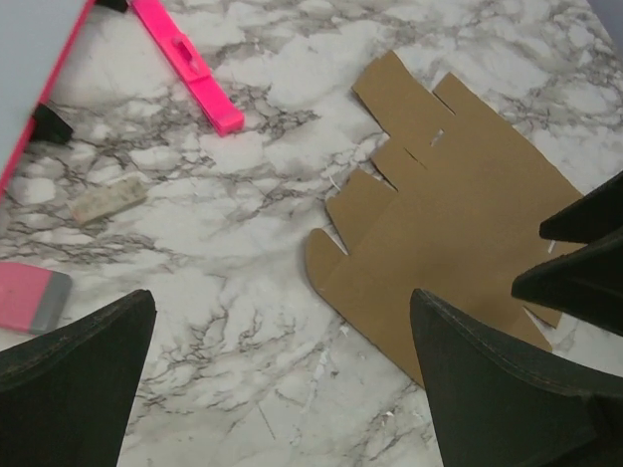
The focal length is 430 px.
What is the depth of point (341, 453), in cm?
32.9
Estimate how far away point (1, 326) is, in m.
0.269
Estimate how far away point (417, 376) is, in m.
0.366
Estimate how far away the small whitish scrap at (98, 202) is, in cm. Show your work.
Real span: about 5.9 cm
Opposite edges: (70, 214), (146, 184)
Span in pixels = sqrt((146 - 70)^2 + (214 - 184)^2) = 82 px
Depth = focal length * real span / span in pixels = 430 * 5.9 / 82 = 30.9 cm
